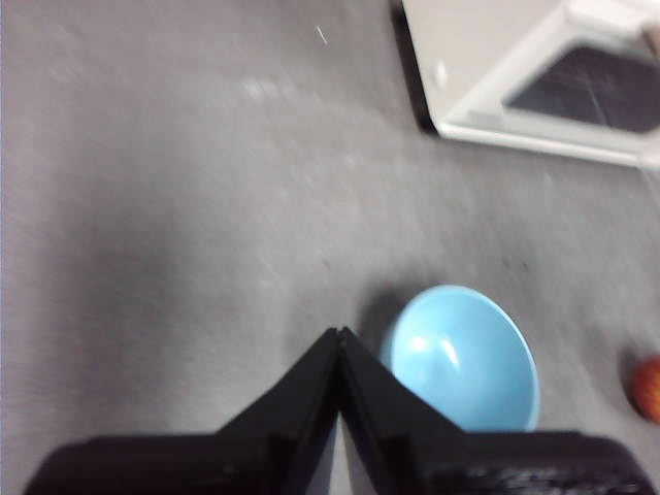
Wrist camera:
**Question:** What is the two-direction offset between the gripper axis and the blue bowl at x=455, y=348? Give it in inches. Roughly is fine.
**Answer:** right: 4 inches; down: 5 inches

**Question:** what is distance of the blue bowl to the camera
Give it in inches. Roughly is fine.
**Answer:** 15 inches

